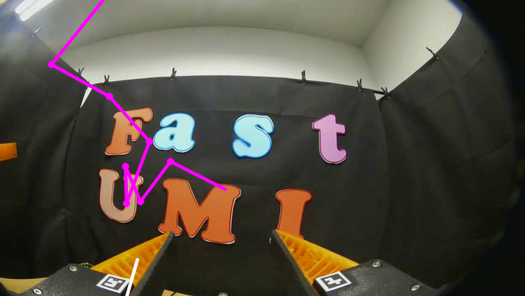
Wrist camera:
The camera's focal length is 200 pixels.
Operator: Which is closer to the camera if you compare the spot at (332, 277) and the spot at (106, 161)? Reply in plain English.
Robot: Should be the spot at (332, 277).
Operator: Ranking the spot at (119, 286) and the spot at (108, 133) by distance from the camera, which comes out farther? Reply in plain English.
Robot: The spot at (108, 133) is further.
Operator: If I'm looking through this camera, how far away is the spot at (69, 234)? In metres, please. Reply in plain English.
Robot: Roughly 0.485 meters.
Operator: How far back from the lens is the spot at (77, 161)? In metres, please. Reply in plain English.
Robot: Somewhere near 0.581 meters.
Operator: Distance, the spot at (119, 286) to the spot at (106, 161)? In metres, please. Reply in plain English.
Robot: It comes to 0.844 meters.
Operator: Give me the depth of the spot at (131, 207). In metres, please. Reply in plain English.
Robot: Maybe 0.662 meters.
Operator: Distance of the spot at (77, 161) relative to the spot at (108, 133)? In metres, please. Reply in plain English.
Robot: 0.212 meters or so.
